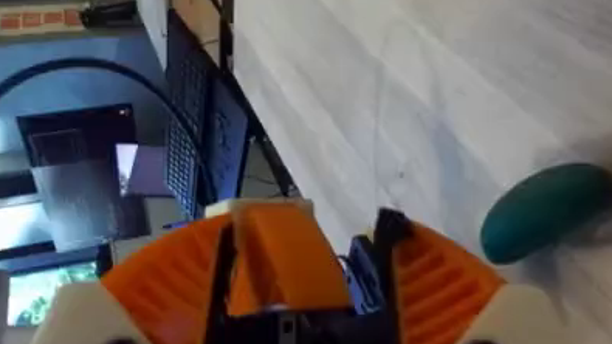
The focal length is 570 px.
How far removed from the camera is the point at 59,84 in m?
2.80

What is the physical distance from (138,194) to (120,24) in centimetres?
147.0

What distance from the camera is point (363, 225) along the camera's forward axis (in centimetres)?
49.9

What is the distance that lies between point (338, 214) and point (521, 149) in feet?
0.88

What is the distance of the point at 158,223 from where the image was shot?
219.3 cm

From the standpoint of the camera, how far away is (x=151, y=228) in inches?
85.94

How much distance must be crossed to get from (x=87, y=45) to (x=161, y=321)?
3.16m

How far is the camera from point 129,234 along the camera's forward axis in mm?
2127

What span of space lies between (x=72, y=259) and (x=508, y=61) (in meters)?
3.01

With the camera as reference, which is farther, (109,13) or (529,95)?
(109,13)

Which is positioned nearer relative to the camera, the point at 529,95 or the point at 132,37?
the point at 529,95

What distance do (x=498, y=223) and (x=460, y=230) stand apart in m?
0.08

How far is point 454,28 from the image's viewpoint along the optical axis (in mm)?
340

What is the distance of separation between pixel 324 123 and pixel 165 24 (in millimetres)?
1845

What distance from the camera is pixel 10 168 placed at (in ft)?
8.90

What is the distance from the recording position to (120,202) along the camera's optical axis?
203.3cm

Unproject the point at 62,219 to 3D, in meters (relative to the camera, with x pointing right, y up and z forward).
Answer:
(-0.854, -0.166, 1.957)

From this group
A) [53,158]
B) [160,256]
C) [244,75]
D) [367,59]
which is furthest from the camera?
[53,158]

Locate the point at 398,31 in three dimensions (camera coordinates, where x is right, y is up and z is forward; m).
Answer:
(0.064, 0.096, 0.399)

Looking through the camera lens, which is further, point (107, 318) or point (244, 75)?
point (244, 75)

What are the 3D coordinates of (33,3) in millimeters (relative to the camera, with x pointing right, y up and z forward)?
(-1619, 997, 3364)

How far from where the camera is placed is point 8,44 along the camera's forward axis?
280.3 centimetres

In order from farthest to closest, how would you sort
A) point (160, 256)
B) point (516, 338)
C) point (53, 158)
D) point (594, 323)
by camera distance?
point (53, 158)
point (594, 323)
point (160, 256)
point (516, 338)
